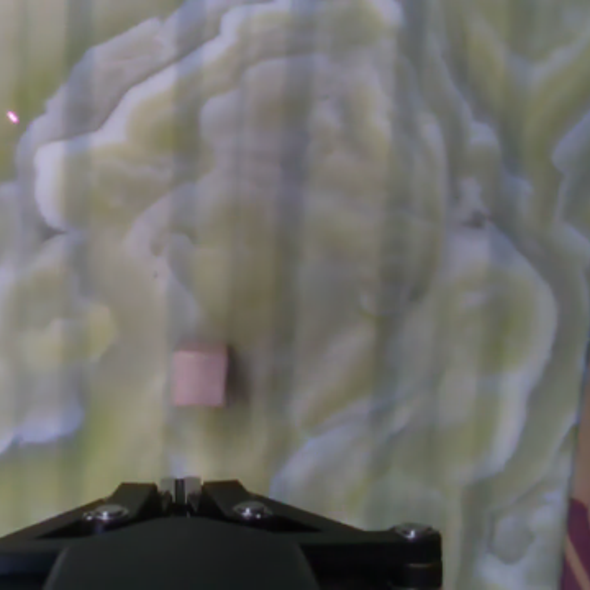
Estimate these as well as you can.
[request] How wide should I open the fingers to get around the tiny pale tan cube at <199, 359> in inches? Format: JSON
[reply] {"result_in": 0.8}
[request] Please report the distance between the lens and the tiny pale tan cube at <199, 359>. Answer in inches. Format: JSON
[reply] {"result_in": 10.6}
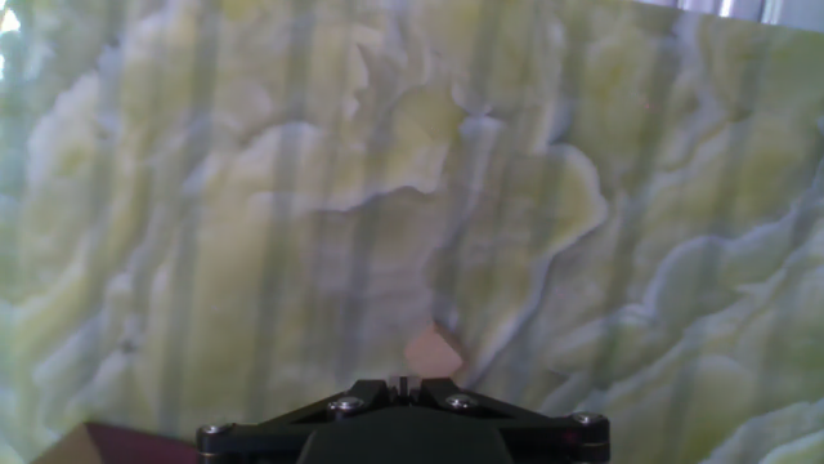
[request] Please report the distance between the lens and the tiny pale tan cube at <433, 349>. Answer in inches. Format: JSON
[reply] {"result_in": 10.8}
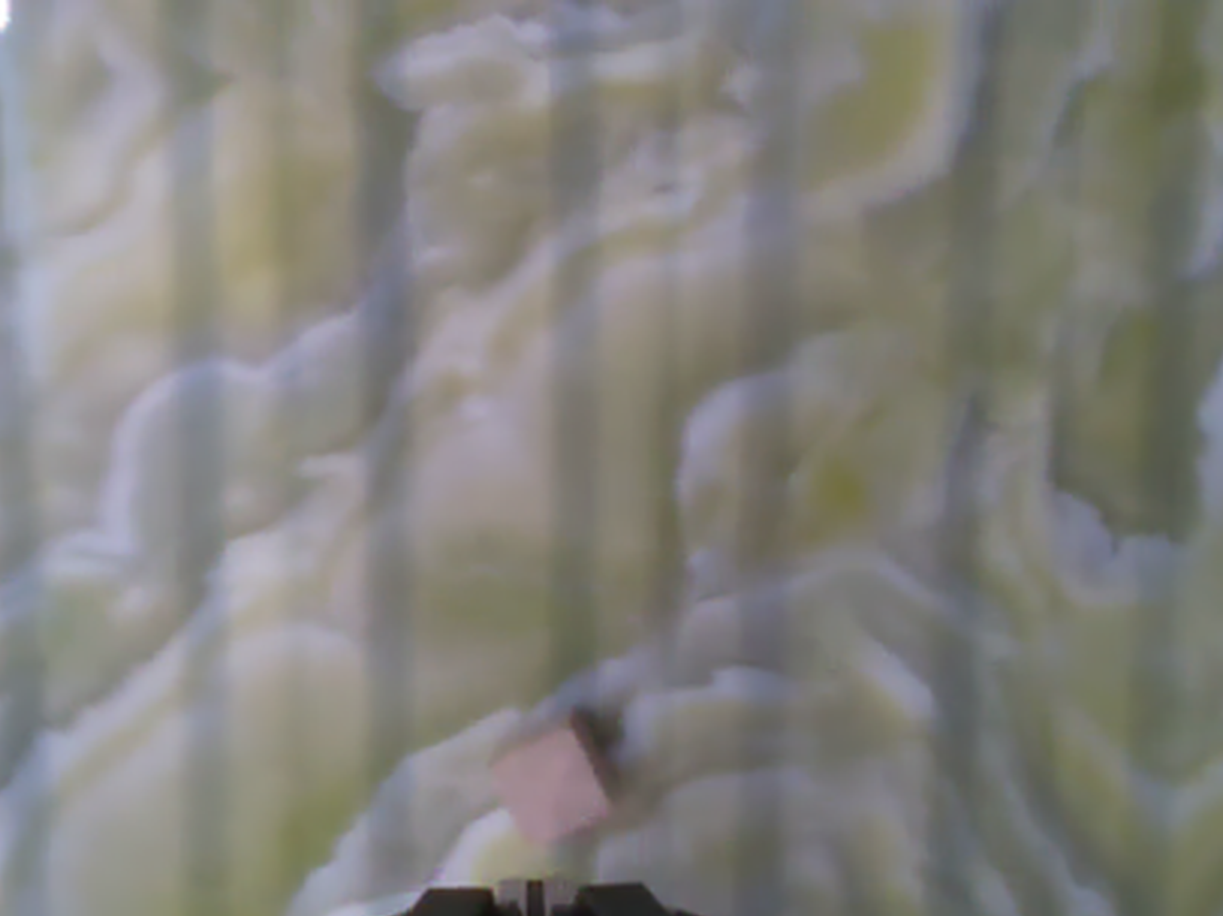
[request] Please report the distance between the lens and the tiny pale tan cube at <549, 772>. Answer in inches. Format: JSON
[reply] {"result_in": 11.4}
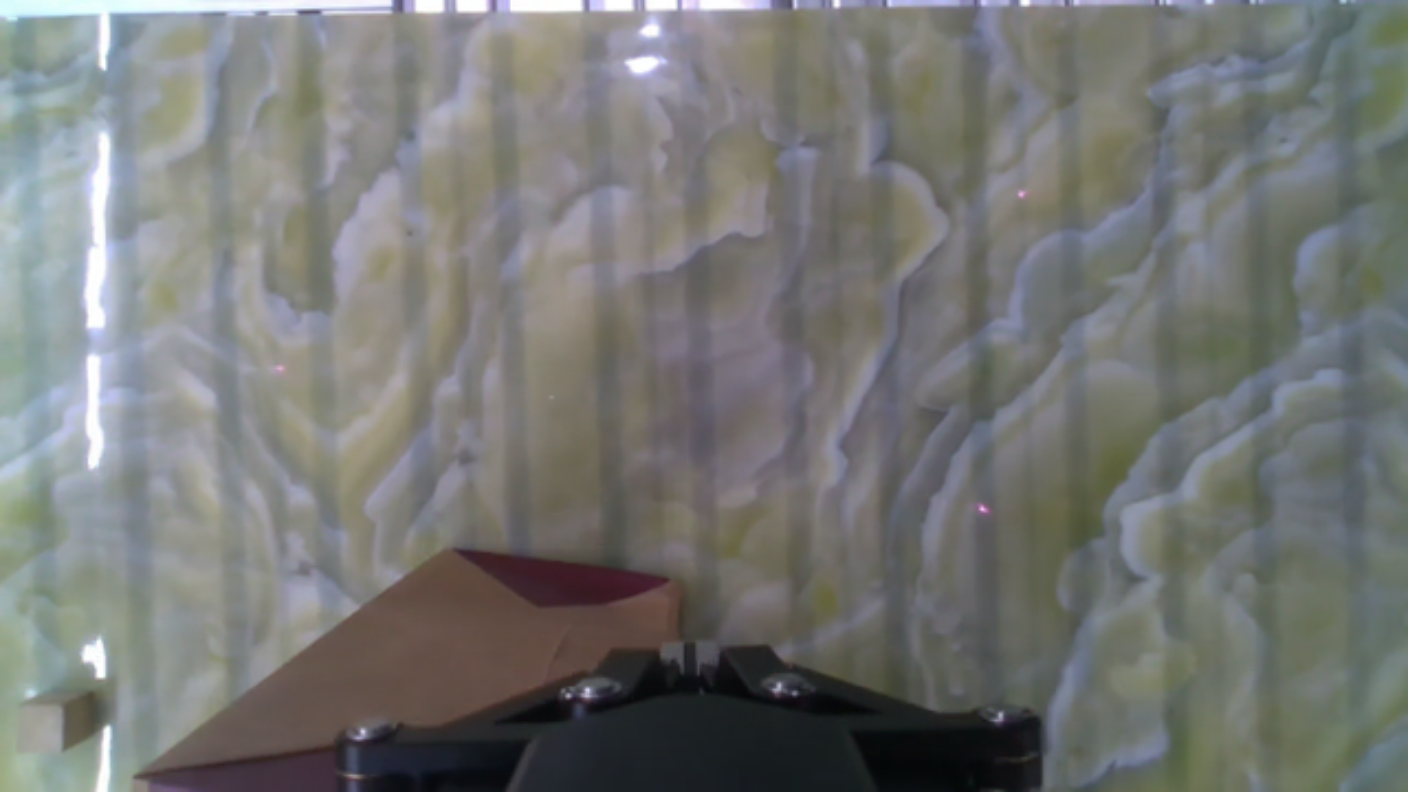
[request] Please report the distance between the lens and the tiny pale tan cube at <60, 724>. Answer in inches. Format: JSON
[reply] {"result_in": 16.1}
